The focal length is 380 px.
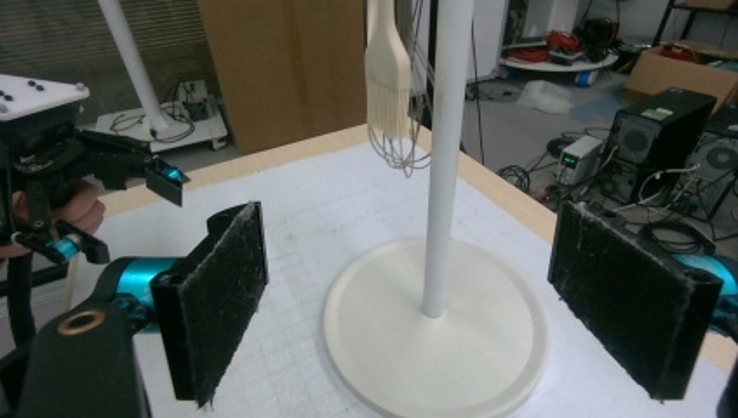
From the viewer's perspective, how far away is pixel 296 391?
0.314 meters

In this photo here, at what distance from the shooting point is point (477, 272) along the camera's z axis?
0.391 meters

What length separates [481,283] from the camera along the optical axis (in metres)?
0.381

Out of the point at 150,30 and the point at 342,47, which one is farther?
the point at 150,30

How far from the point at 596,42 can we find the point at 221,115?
8.298 feet

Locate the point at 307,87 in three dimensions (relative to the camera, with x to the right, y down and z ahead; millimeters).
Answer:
(-316, -619, 1934)

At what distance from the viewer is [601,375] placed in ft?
1.018

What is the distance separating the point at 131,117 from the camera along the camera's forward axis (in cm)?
220.0

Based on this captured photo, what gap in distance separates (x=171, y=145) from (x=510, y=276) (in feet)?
6.311

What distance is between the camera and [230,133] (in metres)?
2.072

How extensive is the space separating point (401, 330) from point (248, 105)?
5.804 feet

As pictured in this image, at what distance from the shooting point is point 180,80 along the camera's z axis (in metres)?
2.310

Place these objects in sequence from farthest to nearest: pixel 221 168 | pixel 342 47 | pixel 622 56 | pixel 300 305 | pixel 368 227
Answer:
1. pixel 622 56
2. pixel 342 47
3. pixel 221 168
4. pixel 368 227
5. pixel 300 305

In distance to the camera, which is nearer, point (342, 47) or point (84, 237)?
point (84, 237)

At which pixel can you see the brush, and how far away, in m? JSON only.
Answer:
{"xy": [387, 75], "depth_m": 0.203}

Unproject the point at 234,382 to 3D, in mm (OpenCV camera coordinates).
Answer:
(-116, 149, 322)

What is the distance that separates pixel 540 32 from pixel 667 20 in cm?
77.4

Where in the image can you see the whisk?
(404, 143)

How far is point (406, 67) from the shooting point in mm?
195
